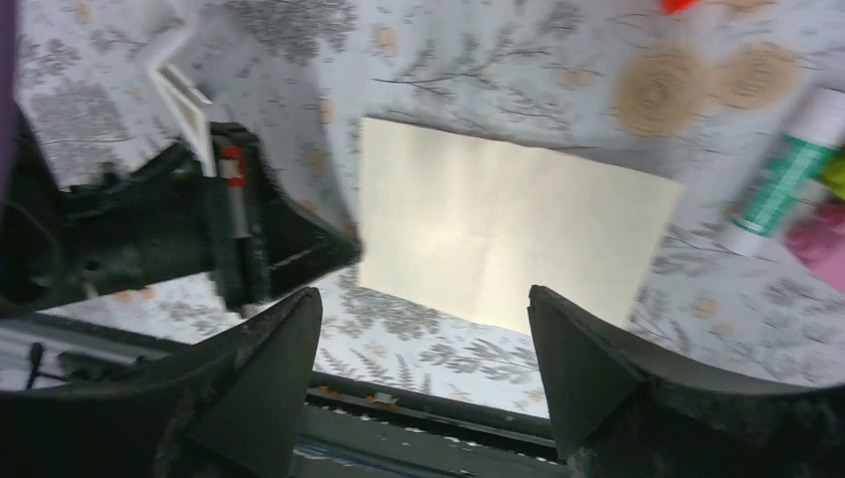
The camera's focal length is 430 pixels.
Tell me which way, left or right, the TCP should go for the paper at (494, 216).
right
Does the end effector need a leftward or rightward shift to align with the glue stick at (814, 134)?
right
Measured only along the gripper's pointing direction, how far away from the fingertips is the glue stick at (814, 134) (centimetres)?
8 cm
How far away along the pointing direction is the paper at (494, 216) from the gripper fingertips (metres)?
0.11 m
